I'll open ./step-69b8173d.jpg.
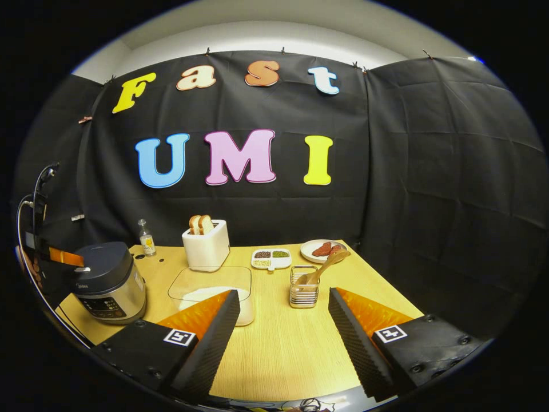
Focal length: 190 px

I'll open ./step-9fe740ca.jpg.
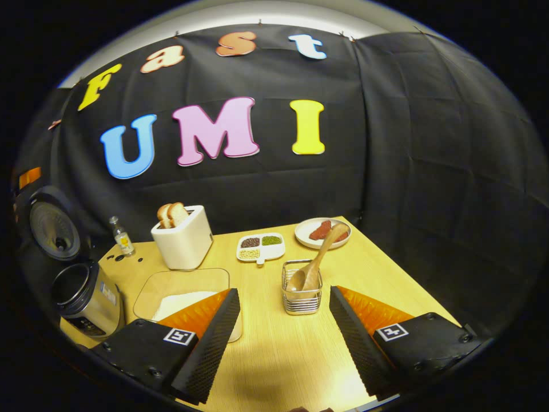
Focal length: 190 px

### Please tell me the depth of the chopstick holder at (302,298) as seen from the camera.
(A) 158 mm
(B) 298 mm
B

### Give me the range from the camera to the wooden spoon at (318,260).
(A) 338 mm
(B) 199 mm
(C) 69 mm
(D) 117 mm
A

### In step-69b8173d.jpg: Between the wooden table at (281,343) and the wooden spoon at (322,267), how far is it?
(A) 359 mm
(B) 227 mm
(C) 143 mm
B

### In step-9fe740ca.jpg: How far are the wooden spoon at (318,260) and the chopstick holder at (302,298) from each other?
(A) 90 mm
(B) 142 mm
A

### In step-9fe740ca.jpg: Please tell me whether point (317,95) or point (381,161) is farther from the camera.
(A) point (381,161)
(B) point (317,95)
A

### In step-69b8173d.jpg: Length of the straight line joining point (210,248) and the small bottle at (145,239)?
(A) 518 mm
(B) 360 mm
B

